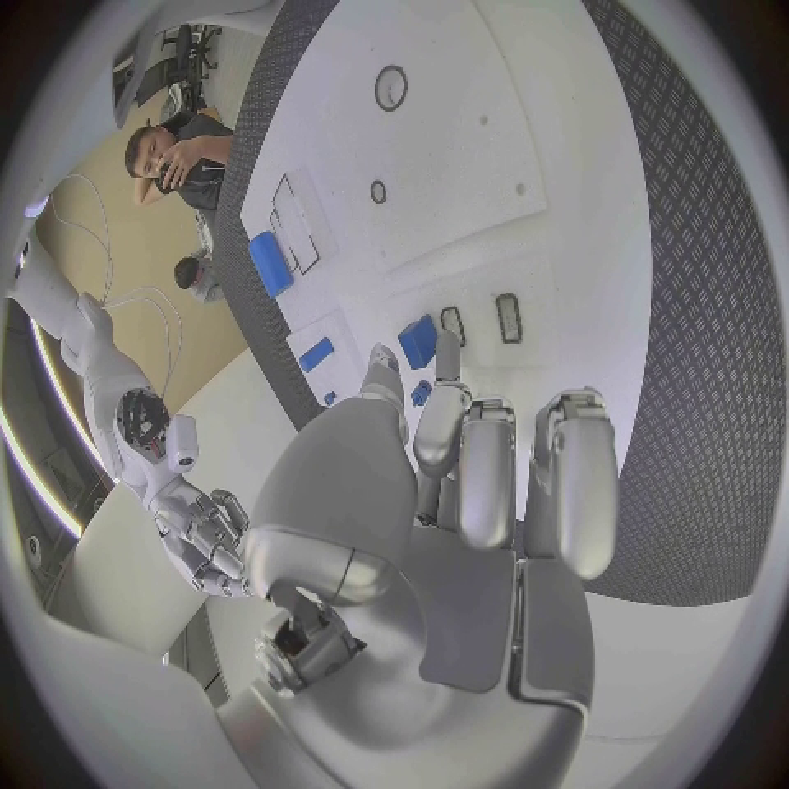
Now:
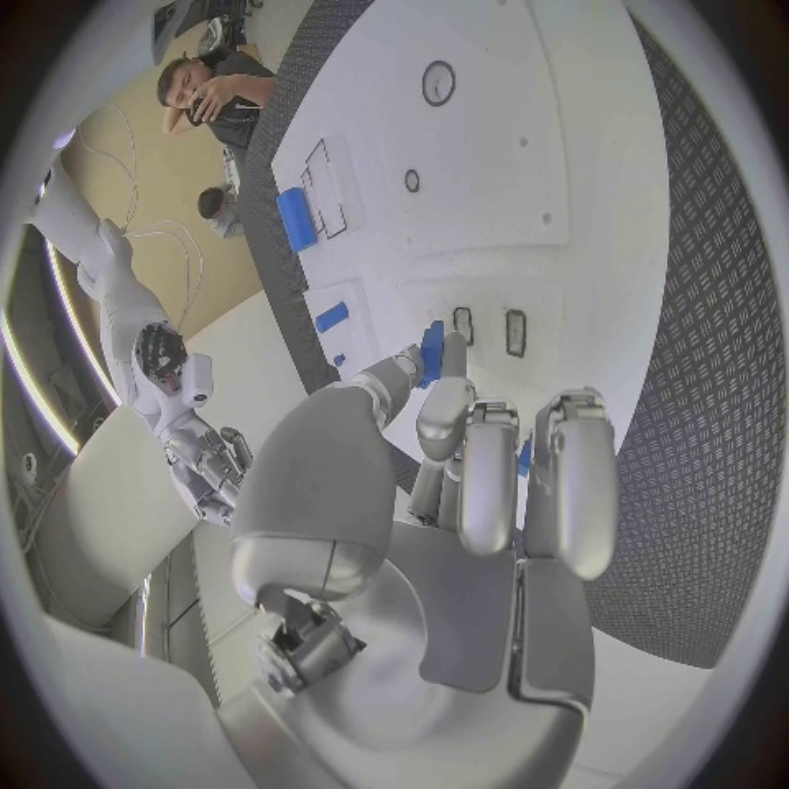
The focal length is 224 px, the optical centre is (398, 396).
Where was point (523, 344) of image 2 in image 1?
[519, 328]
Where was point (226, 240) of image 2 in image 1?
[206, 305]
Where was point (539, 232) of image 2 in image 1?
[515, 205]
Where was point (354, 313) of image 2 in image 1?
[338, 345]
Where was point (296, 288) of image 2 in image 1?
[278, 335]
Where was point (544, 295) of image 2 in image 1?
[531, 269]
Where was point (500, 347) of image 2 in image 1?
[495, 338]
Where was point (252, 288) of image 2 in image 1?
[237, 348]
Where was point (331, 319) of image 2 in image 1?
[316, 357]
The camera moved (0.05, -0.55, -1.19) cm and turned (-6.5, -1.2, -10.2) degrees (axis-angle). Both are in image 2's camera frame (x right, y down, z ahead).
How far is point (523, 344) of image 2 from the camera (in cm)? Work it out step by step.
In image 1: (519, 328)
Lens distortion: too large to triangulate
Estimated depth ≈ 11.8 cm
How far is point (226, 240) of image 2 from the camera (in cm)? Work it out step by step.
In image 1: (206, 305)
Lens distortion: too large to triangulate
Estimated depth ≈ 104.2 cm
